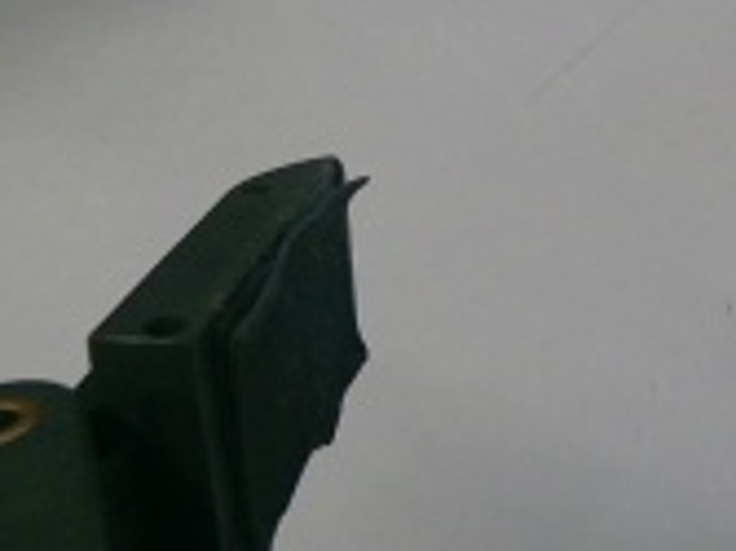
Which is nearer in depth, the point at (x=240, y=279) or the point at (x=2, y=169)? the point at (x=240, y=279)
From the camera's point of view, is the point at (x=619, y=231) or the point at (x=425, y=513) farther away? the point at (x=619, y=231)
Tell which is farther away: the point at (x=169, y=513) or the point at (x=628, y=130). the point at (x=628, y=130)
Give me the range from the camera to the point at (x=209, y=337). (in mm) 73 mm
